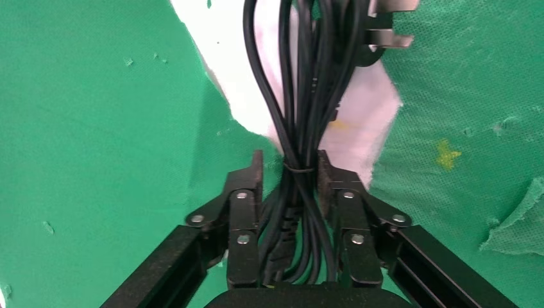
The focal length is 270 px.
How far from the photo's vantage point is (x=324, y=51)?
13.1 centimetres

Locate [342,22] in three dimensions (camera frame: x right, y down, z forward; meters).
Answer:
(0.035, -0.061, 0.130)

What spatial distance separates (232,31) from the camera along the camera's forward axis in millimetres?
164

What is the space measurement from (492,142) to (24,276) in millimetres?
407

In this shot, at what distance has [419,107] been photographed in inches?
5.69

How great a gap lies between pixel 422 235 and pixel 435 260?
0.01 meters

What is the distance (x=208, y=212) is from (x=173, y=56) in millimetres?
121

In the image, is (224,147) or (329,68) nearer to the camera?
(329,68)

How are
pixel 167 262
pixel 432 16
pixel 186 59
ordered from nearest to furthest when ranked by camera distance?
pixel 167 262 → pixel 432 16 → pixel 186 59

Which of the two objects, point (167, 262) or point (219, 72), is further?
point (219, 72)

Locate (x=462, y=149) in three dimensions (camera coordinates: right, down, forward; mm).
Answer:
(100, -2, 143)

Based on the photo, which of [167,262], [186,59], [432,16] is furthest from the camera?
[186,59]

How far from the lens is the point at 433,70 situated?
0.14 metres

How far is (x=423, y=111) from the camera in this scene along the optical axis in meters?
0.14

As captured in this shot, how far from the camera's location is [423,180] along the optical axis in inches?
6.00

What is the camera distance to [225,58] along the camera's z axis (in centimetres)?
17.2

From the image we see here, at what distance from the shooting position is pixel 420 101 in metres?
0.14

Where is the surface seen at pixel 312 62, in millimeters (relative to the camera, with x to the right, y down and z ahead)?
(23, -46, 138)

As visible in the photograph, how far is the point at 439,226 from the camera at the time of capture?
15.6 cm

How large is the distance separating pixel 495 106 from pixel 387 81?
0.05m

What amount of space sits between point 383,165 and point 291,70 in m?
0.07

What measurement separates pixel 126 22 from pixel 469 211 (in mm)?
241

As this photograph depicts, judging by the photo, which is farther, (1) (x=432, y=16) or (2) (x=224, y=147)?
(2) (x=224, y=147)
